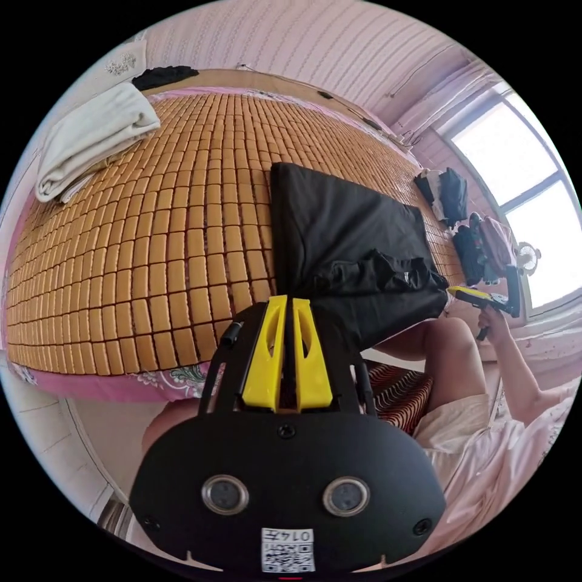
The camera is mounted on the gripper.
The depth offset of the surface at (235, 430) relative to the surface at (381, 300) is -22 centimetres.
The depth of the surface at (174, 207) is 18 centimetres.
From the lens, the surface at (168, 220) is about 18 centimetres away.
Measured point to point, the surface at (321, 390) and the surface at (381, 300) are 25 centimetres apart.
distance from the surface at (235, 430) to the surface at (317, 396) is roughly 3 centimetres
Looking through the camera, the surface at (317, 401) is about 6 centimetres away.
